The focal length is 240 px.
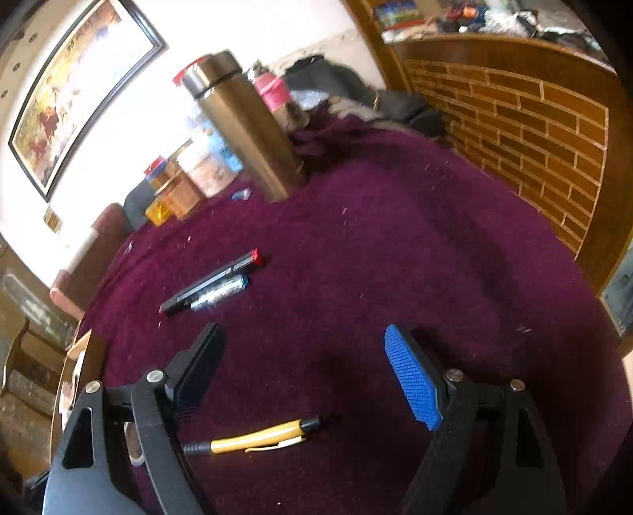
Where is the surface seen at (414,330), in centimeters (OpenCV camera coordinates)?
(5.9, 3.8, 11.8)

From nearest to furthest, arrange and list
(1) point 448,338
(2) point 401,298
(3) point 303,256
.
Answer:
(1) point 448,338
(2) point 401,298
(3) point 303,256

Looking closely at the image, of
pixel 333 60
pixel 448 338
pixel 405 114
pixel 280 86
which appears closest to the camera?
pixel 448 338

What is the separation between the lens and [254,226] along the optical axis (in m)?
0.273

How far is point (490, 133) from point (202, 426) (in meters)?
0.947

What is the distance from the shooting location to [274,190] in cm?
27.5

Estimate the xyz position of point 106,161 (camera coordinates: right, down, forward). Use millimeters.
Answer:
(-1547, -774, 1328)

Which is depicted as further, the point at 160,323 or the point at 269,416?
the point at 160,323

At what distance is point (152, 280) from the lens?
338 millimetres

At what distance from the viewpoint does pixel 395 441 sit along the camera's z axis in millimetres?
85

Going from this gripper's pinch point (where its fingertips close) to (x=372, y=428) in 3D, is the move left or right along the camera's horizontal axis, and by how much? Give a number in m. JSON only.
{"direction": "right", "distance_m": 0.032}

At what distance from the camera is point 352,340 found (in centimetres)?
13.3

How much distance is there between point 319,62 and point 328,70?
8.3 centimetres

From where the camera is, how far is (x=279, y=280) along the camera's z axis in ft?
0.639

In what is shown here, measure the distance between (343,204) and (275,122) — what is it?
11.8 cm

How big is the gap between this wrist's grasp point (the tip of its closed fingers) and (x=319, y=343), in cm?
2.1

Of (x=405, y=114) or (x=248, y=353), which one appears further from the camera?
(x=405, y=114)

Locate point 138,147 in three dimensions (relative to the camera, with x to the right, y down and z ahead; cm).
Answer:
(-120.9, -82.4, 134.0)

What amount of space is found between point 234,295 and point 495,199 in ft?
0.729

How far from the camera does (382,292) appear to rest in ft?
0.470

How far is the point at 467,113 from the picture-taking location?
0.591 m

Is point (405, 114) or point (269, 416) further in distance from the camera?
point (405, 114)

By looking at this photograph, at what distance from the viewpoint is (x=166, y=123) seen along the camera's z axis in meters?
1.289

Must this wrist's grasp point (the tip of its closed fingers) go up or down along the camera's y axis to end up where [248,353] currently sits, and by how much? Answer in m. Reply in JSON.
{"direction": "down", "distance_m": 0.030}

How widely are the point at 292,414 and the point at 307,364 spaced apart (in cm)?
3.2

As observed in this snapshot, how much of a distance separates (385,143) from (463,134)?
31.90 inches

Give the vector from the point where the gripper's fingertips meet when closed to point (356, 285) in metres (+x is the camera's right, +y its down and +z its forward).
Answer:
(0.033, -0.020, 0.027)
